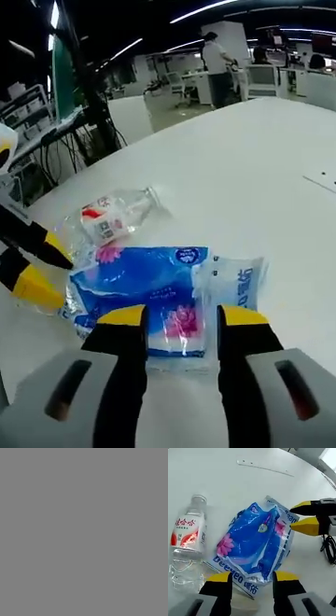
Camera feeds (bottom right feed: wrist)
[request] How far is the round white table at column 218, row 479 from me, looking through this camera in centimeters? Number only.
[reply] 24
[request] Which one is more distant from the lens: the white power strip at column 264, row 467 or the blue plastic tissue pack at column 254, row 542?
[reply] white power strip
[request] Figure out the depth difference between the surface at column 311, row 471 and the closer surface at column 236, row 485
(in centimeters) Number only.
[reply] 41
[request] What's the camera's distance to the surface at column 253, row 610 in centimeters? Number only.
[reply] 14
